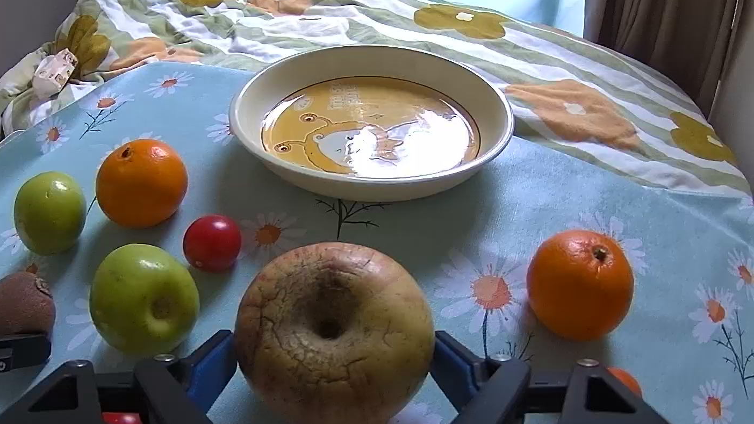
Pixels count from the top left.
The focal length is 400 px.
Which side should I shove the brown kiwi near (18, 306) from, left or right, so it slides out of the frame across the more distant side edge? Left.
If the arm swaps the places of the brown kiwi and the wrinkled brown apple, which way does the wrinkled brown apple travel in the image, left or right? Left.
